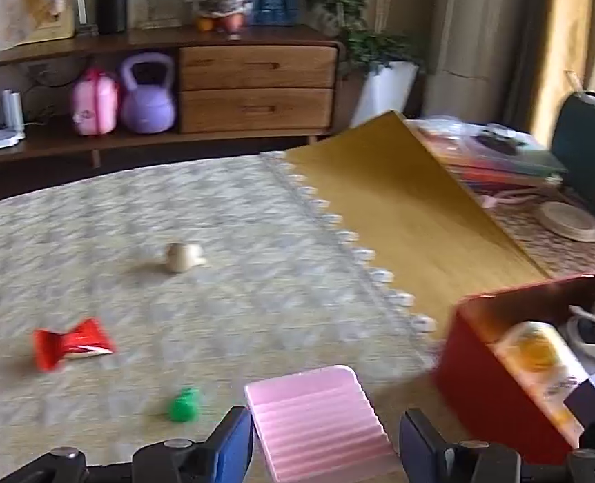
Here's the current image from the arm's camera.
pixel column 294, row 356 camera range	360 millimetres
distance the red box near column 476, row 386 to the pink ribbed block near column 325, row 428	178 millimetres
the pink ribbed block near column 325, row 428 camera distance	150 millimetres
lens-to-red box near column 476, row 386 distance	293 millimetres
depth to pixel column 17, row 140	1606 millimetres
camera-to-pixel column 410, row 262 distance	474 millimetres
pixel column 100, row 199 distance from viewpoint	550 millimetres
